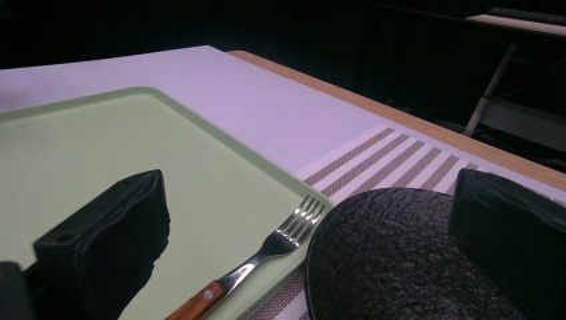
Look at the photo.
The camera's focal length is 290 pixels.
nearer of the spot at pixel (x=247, y=130) and the spot at pixel (x=350, y=18) ... the spot at pixel (x=247, y=130)
the spot at pixel (x=39, y=130) distance to camera ... 33.9 cm
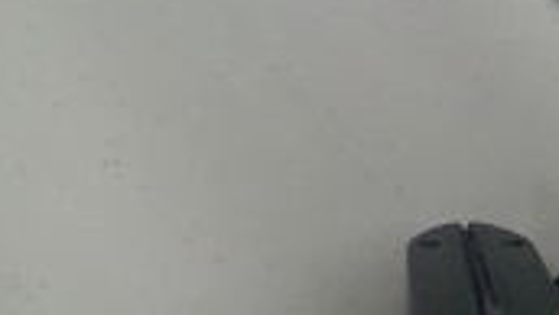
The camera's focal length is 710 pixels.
the spot at pixel (x=398, y=60) distance to camera ... 12.5 cm
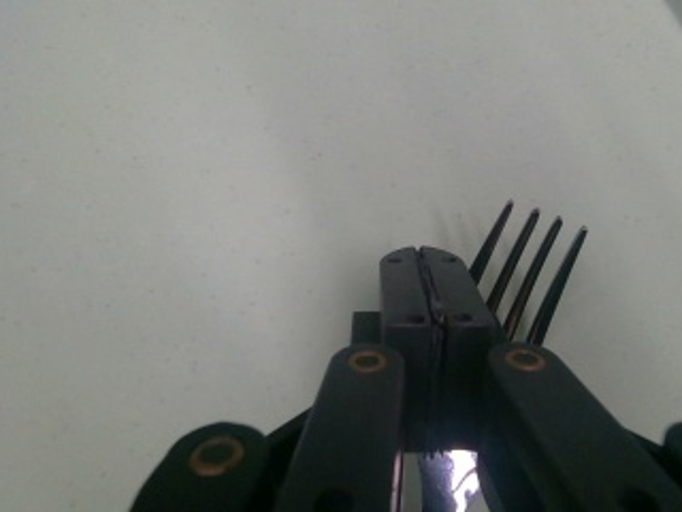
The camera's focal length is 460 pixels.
the spot at pixel (x=642, y=178) distance to camera ... 11.8 cm
